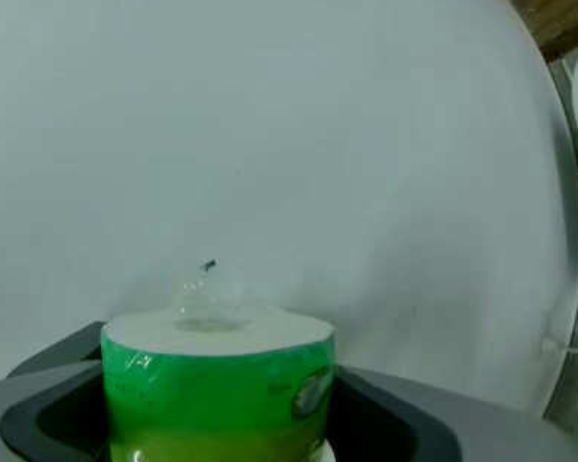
I'm checking: the surface at (412, 195) further than 3 in from the camera?
A: No
B: Yes
B: Yes
I'd like the distance from the camera to the surface at (290, 288).
A: 3.5 in
B: 2.1 in
C: 5.8 in
D: 1.2 in
C: 5.8 in
Which one is more in the foreground, the surface at (119, 263) or the surface at (317, 58)?
A: the surface at (317, 58)
B: the surface at (119, 263)
B: the surface at (119, 263)
I'm wondering how far the surface at (412, 195) is from the surface at (317, 58).
A: 8.8 in
B: 5.2 in
B: 5.2 in
How far away does the surface at (346, 323) sit from the point where this was shot?
A: 6.3 in
B: 10.1 in
A: 6.3 in
